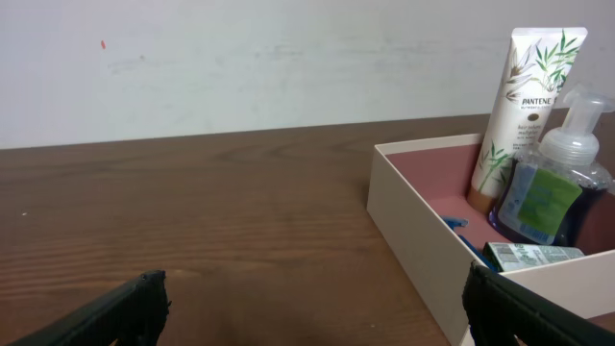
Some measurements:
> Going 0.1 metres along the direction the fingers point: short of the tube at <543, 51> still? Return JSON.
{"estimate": true}
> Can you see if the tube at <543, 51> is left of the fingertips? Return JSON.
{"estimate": false}
